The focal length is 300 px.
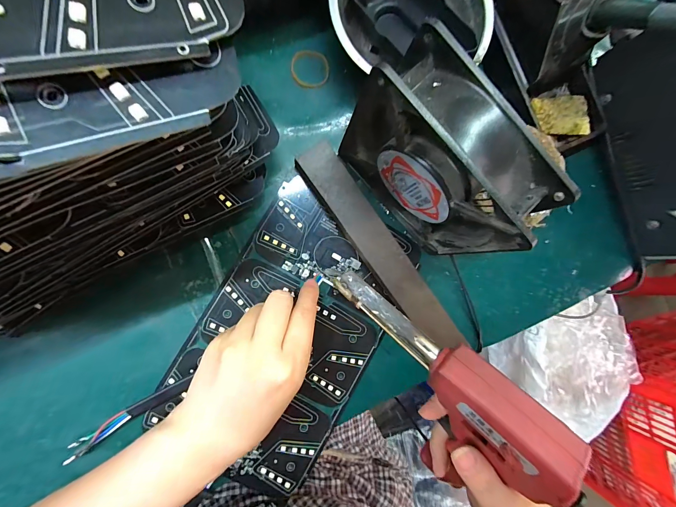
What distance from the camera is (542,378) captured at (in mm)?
536

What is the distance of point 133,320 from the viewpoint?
0.235 metres

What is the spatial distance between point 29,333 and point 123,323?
0.196 ft

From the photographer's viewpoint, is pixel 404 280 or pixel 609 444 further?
pixel 609 444

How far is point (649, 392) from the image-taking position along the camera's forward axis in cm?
78.9

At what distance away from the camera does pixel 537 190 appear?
6.41 inches

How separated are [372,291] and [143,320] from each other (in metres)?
0.178

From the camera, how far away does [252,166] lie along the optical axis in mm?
214

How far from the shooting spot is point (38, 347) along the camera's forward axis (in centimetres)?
22.1

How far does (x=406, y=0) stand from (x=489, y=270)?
0.243 m

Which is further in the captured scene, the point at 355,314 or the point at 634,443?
the point at 634,443

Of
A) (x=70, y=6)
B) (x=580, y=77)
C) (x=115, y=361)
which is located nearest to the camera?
(x=70, y=6)

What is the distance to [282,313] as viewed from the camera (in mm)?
200

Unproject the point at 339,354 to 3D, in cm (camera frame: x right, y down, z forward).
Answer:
(0.2, 8.4, 25.2)

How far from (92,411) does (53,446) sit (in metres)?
0.031

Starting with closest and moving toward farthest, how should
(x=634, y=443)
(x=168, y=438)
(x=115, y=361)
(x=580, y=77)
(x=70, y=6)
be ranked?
(x=70, y=6) → (x=168, y=438) → (x=115, y=361) → (x=580, y=77) → (x=634, y=443)

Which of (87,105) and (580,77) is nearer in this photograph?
(87,105)

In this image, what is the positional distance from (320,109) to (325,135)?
0.112ft

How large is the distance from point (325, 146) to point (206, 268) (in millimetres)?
135

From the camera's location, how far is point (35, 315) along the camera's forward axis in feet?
0.721

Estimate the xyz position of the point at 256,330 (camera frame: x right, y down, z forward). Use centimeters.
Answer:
(-5.1, 4.8, 19.2)

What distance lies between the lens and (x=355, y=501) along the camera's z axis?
332 mm

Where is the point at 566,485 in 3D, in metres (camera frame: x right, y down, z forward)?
(0.108, 0.109, 0.143)
